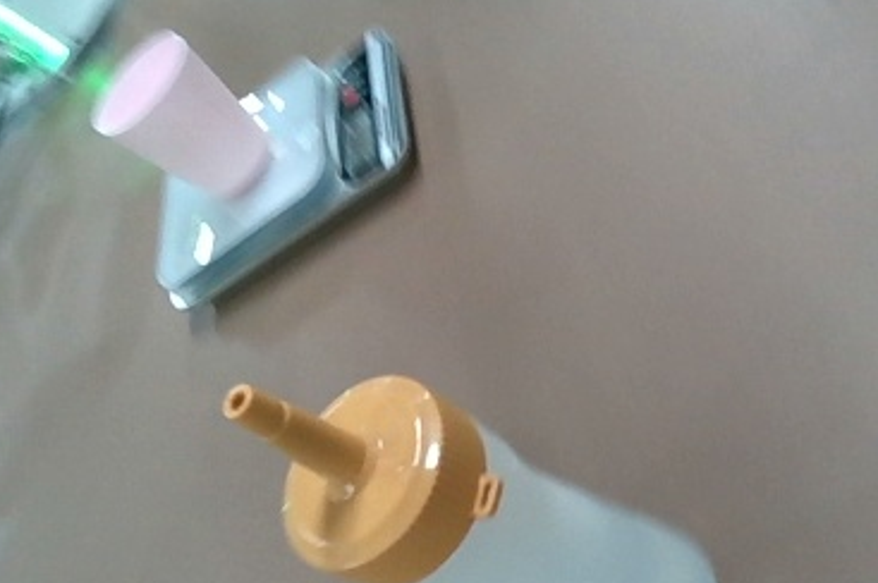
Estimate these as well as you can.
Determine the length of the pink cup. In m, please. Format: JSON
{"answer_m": 0.105}

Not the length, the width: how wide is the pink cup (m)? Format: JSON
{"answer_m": 0.065}

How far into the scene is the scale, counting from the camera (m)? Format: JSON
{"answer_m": 0.612}

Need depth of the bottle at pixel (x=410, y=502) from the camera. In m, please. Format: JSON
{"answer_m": 0.216}

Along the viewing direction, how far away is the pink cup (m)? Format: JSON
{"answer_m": 0.543}

